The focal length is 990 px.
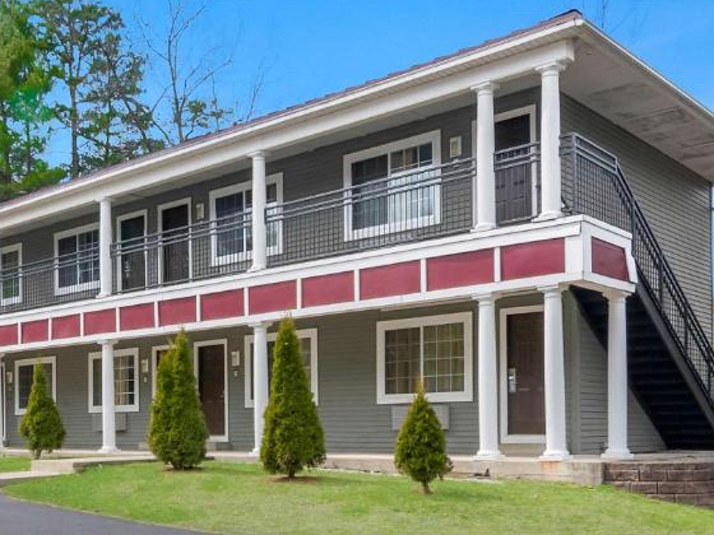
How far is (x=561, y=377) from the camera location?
14222 mm

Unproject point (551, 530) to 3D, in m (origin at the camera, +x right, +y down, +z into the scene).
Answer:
(2.16, 2.93, 11.15)

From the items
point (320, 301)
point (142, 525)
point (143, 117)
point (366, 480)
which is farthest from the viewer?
point (143, 117)

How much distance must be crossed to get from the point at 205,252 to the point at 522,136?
7978 mm

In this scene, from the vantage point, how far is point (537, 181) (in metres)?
15.6

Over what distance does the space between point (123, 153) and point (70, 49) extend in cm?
558

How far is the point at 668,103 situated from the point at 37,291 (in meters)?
17.0

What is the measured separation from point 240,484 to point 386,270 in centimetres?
422

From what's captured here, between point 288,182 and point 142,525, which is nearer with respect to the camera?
point 142,525

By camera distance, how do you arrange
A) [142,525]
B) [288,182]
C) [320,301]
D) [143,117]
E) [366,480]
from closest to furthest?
1. [142,525]
2. [366,480]
3. [320,301]
4. [288,182]
5. [143,117]

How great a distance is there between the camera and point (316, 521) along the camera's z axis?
1152cm

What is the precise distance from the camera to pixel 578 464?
45.3 ft

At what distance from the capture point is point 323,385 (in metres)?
19.2

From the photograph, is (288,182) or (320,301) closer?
(320,301)

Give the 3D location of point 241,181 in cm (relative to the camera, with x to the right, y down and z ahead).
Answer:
(-246, -183, 2108)

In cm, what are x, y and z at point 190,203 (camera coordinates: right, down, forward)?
(-374, -145, 2221)

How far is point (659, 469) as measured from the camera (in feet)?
44.4

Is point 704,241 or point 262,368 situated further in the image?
point 704,241

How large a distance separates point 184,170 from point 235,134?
188cm

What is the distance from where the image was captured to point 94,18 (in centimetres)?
4331

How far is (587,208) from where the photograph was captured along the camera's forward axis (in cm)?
1640

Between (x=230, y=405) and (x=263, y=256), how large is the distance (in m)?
4.21

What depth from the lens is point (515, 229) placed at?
1437 cm
